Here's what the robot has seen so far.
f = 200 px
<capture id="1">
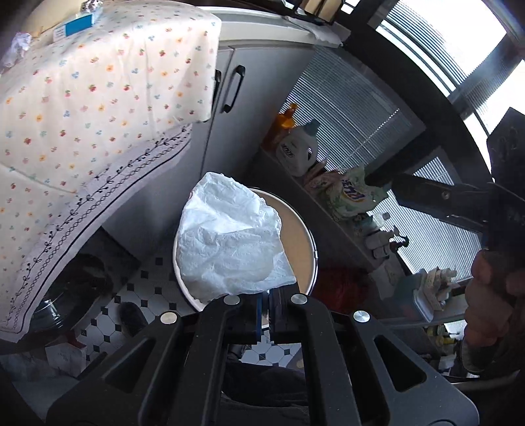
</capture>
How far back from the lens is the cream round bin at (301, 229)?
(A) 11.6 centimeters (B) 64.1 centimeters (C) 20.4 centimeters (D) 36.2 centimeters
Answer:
(D)
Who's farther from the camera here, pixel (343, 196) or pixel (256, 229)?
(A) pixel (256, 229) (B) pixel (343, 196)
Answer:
(B)
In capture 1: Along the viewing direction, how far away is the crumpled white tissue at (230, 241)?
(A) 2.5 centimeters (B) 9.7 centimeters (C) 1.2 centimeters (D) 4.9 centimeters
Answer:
(B)
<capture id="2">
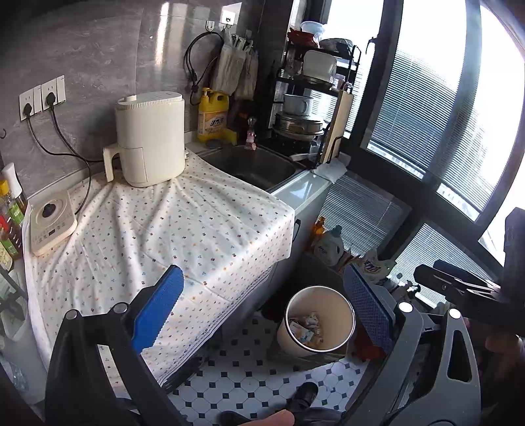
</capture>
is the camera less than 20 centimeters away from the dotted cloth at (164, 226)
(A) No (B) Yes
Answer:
(A)
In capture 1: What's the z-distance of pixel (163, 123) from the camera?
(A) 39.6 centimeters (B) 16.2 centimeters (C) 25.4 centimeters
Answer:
(C)
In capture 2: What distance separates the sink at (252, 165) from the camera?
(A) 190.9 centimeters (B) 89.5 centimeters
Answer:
(B)
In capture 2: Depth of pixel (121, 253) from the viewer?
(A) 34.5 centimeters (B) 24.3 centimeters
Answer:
(A)
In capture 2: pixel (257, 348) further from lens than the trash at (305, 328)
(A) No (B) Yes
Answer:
(B)
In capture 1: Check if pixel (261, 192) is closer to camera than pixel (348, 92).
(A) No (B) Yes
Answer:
(B)
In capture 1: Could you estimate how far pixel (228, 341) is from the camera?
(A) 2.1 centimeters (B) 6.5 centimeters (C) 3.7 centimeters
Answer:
(B)
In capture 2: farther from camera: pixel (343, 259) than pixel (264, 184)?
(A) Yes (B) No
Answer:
(A)
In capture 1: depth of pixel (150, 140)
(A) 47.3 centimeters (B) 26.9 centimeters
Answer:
(B)
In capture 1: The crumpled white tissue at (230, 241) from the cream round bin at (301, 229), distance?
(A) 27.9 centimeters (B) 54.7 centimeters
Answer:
(A)
